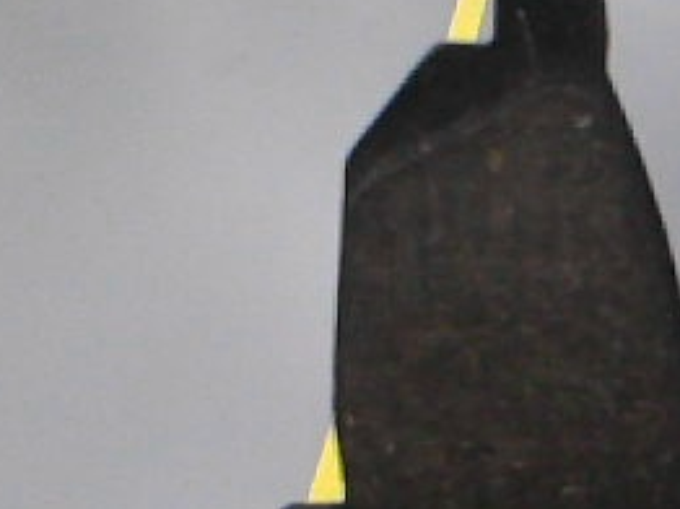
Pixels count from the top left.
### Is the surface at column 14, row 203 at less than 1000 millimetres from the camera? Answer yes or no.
No.

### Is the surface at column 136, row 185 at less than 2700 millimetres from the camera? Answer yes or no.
Yes.

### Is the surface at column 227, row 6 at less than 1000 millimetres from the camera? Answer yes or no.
No.

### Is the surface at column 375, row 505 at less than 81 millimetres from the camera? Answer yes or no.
No.

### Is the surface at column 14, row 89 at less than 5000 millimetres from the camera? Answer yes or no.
Yes.

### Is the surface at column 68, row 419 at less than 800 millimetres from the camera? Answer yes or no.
No.

